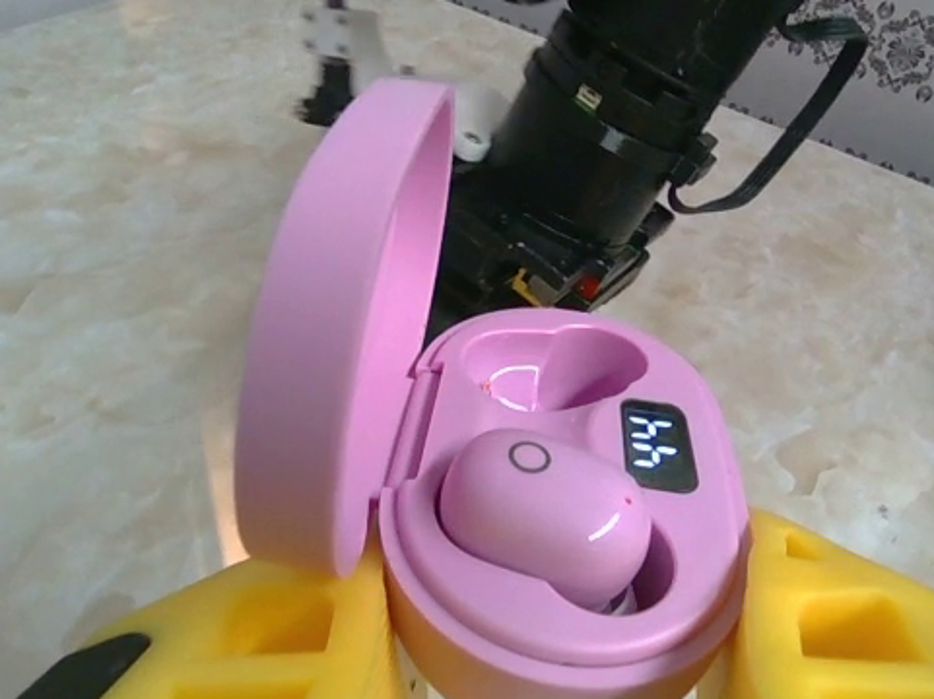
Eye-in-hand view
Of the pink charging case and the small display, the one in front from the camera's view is the pink charging case.
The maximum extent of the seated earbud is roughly 2.1 cm.
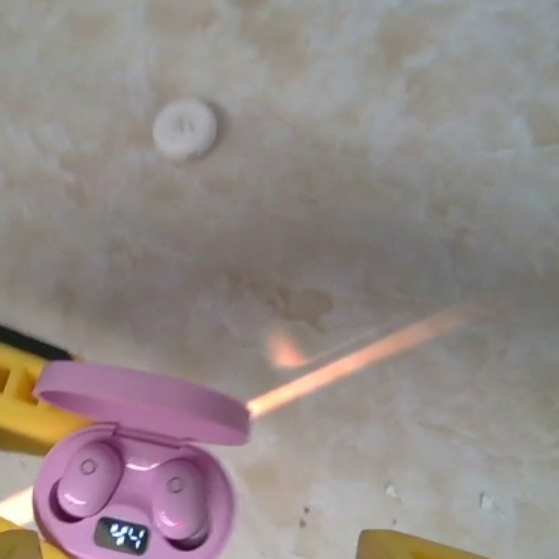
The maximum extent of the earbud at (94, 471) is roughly 2.1 cm.
